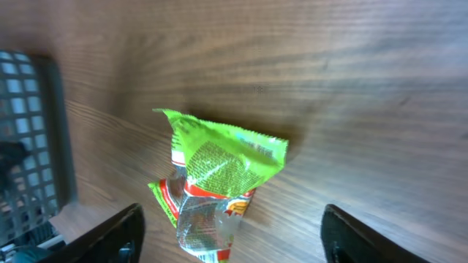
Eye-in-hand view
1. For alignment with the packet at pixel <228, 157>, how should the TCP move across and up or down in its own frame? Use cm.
0.3 left, then 3.1 down
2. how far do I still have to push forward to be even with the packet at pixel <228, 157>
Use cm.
9.8
